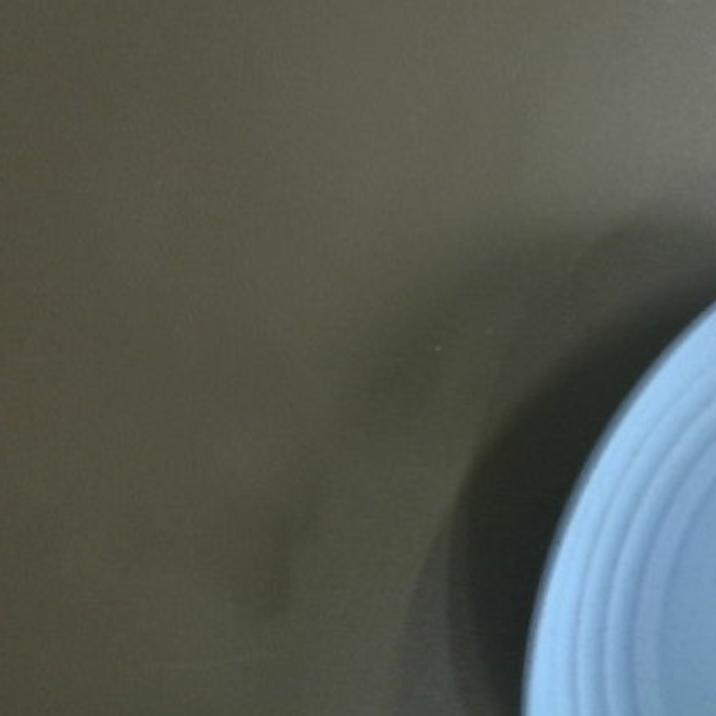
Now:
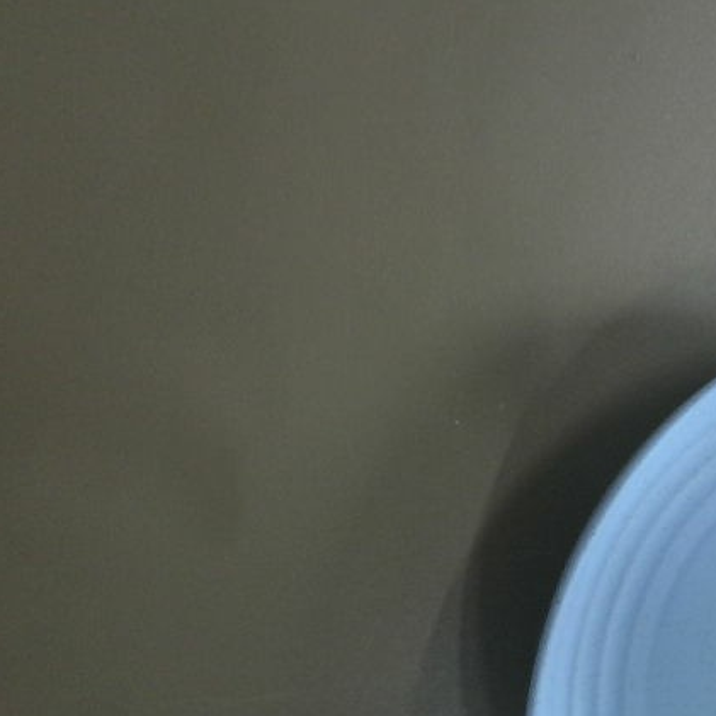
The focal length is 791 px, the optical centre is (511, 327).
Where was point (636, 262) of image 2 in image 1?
[638, 167]
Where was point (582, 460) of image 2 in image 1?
[581, 390]
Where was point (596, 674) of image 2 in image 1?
[602, 627]
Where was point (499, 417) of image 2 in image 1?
[486, 342]
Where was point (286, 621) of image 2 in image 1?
[250, 574]
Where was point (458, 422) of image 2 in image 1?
[440, 348]
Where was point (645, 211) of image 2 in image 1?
[647, 109]
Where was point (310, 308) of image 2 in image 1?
[266, 218]
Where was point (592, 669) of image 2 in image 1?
[598, 622]
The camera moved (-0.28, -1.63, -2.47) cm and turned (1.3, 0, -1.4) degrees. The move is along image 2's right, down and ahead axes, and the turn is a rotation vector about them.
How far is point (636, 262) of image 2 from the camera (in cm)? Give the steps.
Match in image 1: (638, 167)
Lens distortion: small
Without the rotation = (638, 167) rotated by (-1.3, 0, 1.4) degrees = (641, 189)
Shift in y = 189 - 262 = -73 px
Pixels from centre = 189 - 327 = -138 px
Depth = (focal length · move down - pixels from centre · move ahead) / shift = (791 · (-1.63) - (-138) · (-2.47)) / (-73) = (-1289.33 - 340.86) / (-73) = -1630.19 / (-73) = 22.3 cm
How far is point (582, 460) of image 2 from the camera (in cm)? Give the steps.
Match in image 1: (581, 390)
Lens distortion: small
Without the rotation = (581, 390) rotated by (-1.3, 0, 1.4) degrees = (579, 410)
Shift in y = 410 - 460 = -50 px
Pixels from centre = 410 - 327 = 83 px
Depth = (focal length · move down - pixels from centre · move ahead) / shift = (791 · (-1.63) - 83 · (-2.47)) / (-50) = (-1289.33 - (-205.01)) / (-50) = -1084.32 / (-50) = 21.7 cm
